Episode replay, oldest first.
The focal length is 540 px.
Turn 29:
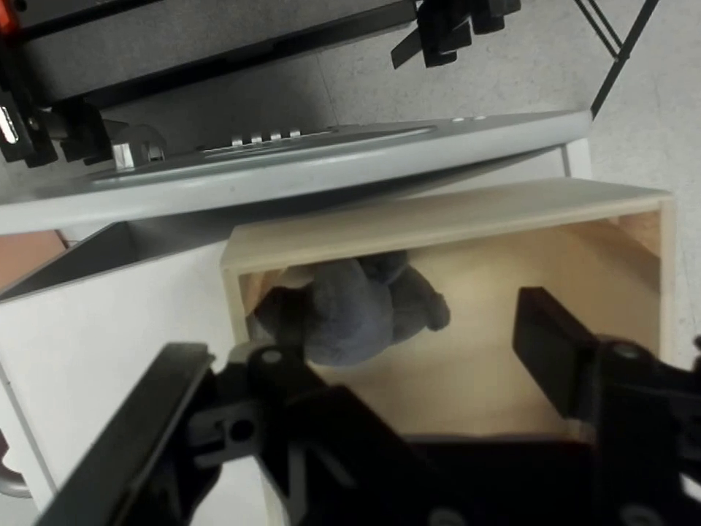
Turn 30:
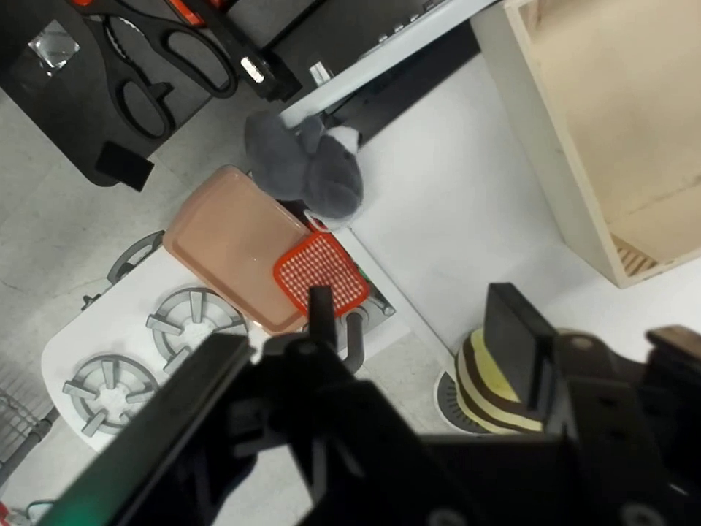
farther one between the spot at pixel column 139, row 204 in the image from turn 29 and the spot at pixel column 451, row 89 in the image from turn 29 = spot at pixel column 451, row 89 in the image from turn 29
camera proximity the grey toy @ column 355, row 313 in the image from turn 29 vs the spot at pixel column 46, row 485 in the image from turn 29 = grey toy @ column 355, row 313 in the image from turn 29
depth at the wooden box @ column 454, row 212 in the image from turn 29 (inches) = 6.9
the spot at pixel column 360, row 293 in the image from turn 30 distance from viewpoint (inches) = 27.7
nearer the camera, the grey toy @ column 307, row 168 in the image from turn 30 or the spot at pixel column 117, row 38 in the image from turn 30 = grey toy @ column 307, row 168 in the image from turn 30
